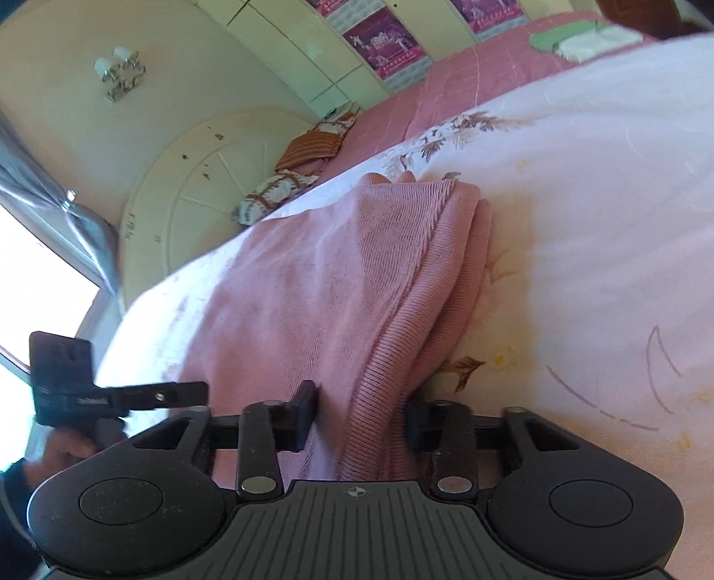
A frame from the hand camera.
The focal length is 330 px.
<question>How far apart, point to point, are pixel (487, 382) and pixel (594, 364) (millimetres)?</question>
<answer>44 millimetres</answer>
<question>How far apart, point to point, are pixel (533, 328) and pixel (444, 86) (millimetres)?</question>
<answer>1313 millimetres</answer>
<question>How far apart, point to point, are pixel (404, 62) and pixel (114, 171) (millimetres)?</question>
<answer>1852 millimetres</answer>
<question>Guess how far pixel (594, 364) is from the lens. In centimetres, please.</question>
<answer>9.7 centimetres</answer>
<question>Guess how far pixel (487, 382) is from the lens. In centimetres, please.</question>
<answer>12.6 centimetres</answer>
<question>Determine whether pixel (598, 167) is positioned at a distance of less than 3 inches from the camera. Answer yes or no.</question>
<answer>no</answer>
